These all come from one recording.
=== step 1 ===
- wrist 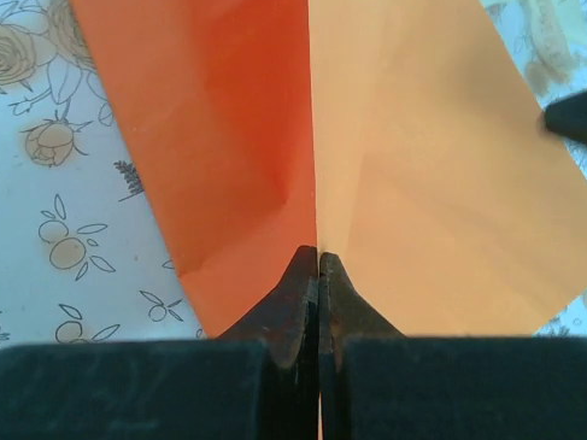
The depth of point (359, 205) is 24.2 cm.
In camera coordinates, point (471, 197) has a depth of 27.5 cm.
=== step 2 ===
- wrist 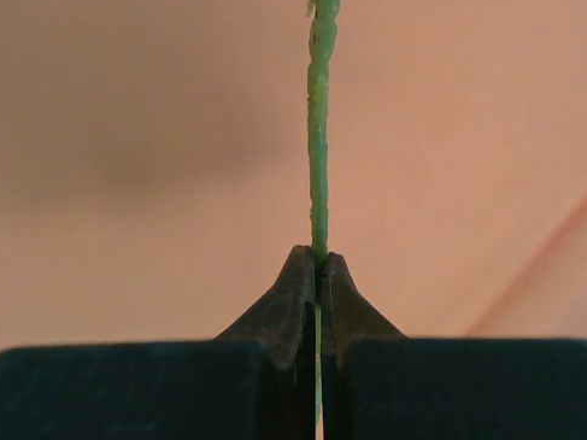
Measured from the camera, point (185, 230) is 16.6 cm away.
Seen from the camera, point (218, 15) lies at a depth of 15.5 cm.
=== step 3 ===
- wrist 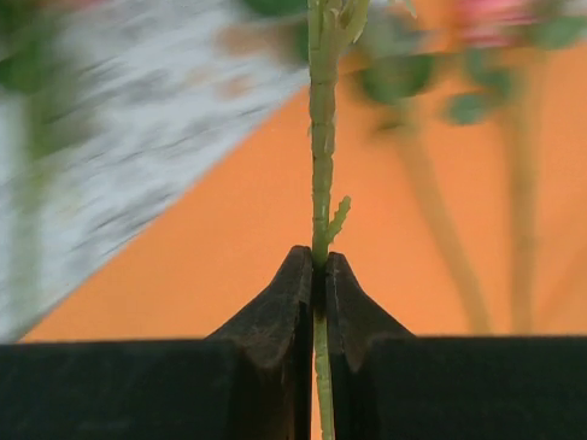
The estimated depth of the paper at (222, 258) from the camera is 34.8 cm.
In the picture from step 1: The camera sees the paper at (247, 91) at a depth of 21.6 cm.
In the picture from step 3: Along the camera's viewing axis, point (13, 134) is 32.2 cm out.
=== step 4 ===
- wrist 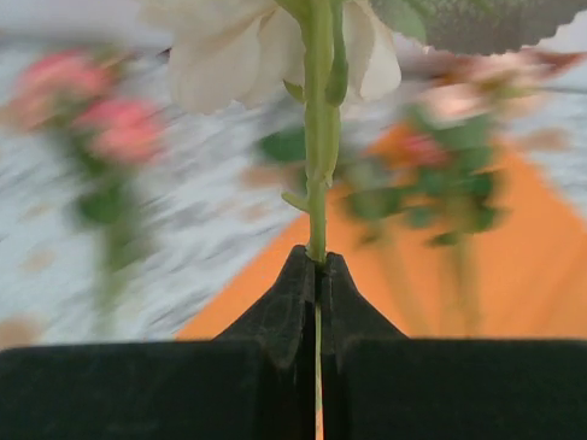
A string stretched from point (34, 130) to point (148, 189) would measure 11.7 cm.
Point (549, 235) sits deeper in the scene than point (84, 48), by 9.1 cm.
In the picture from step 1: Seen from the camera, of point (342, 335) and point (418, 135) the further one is point (418, 135).
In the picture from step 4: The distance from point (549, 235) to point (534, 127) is 14.4 cm.
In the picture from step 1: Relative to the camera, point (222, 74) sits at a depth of 21.6 cm.
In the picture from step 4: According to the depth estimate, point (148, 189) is 46.2 cm from the camera.
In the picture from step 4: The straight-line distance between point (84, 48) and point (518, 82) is 44.1 cm.
